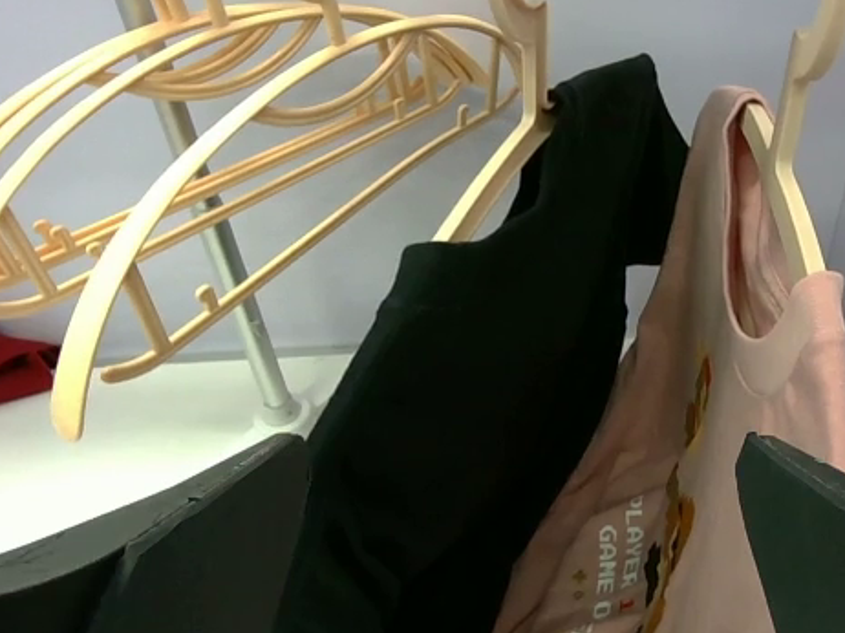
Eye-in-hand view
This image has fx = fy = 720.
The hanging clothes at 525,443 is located 26.5 cm from the end effector's fingertips.
